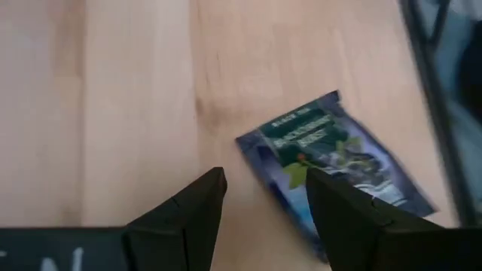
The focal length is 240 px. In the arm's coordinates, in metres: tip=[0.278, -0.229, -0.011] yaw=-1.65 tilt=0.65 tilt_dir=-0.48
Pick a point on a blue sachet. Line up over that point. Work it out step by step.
Blue sachet: at (331, 162)
Where the gripper would land: (265, 180)
Gap right in the picture ≈ 0.028 m
Gap up in the picture ≈ 0.007 m
Picture right, in the arm's axes = (cos(yaw), sin(yaw)) = (cos(-1.65), sin(-1.65)) = (-0.079, -0.997)
Picture up, in the arm's axes = (-sin(yaw), cos(yaw)) = (0.997, -0.079)
Move = gap right · picture right + gap up · picture up = 0.028 · (-0.079, -0.997) + 0.007 · (0.997, -0.079) = (0.005, -0.028) m
Target = tip + move = (0.278, -0.229) + (0.005, -0.028) = (0.283, -0.257) m
Length of the move = √(0.005² + (-0.028)²) = 0.028 m
Lined up to begin with (within 0.02 m)? 0.028 ≥ 0.02, so no
